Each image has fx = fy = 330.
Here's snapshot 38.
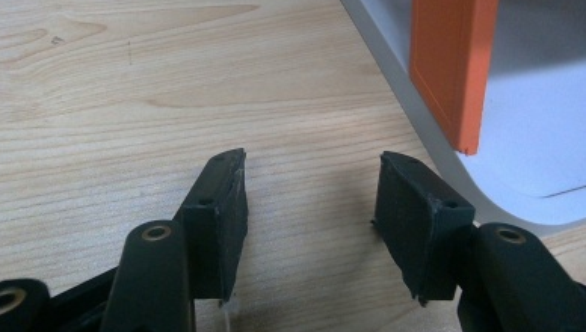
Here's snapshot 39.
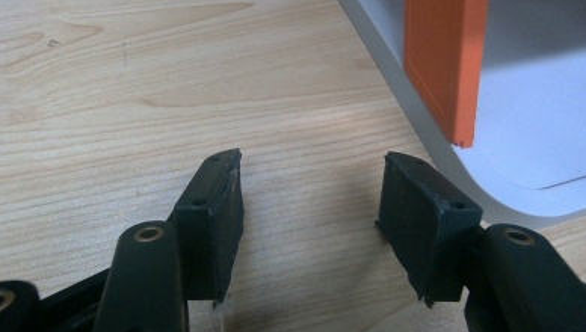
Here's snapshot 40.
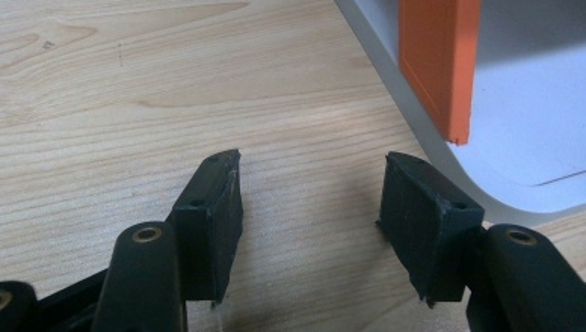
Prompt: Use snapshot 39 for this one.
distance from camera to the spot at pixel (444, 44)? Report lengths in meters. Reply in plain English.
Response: As far as I can tell, the spot at pixel (444, 44) is 0.102 m from the camera.

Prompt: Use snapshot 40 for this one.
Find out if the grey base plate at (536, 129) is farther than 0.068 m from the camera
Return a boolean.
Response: true

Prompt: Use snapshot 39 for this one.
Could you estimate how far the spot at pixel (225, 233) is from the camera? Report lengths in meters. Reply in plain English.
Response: Looking through the camera, the spot at pixel (225, 233) is about 0.077 m away.

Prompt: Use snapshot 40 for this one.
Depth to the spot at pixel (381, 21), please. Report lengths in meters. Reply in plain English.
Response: The spot at pixel (381, 21) has a depth from the camera of 0.141 m.

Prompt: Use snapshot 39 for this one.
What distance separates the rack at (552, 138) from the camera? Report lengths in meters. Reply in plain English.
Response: The image puts the rack at (552, 138) at a depth of 0.121 m.

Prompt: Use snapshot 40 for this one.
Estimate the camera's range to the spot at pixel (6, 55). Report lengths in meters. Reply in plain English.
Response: The estimated depth of the spot at pixel (6, 55) from the camera is 0.137 m.

